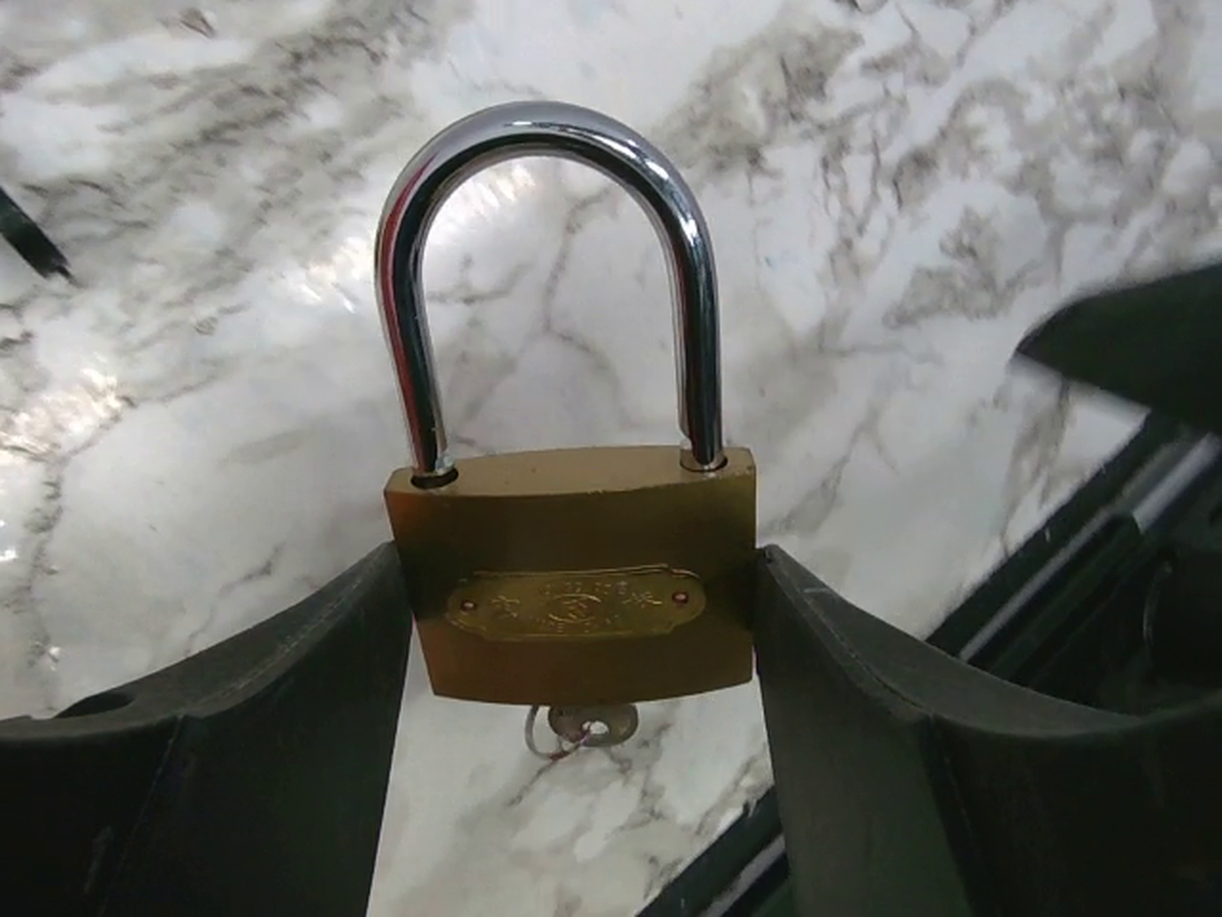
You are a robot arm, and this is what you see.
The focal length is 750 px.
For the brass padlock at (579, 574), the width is 53 mm.
